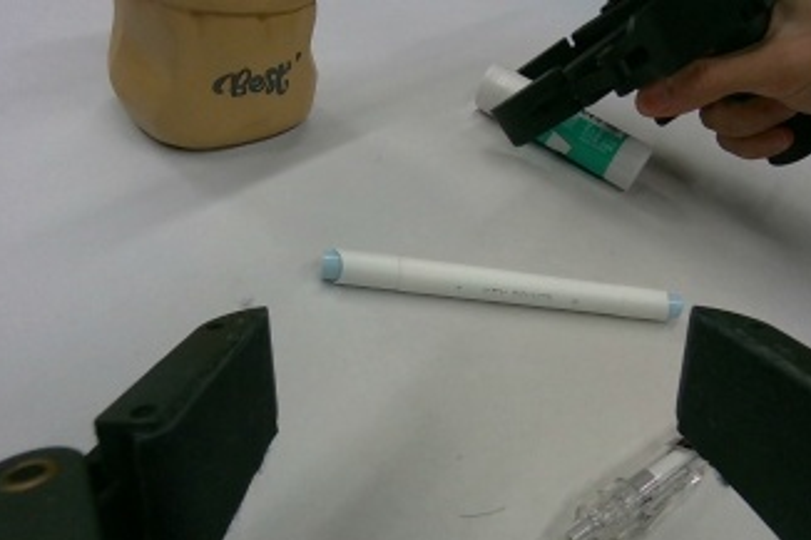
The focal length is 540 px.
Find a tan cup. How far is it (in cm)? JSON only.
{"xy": [212, 75], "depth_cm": 20.2}
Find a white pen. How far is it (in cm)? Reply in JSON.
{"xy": [371, 270], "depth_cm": 19.3}
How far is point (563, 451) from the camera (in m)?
0.173
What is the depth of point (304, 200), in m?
0.223
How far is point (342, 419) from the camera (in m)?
0.163
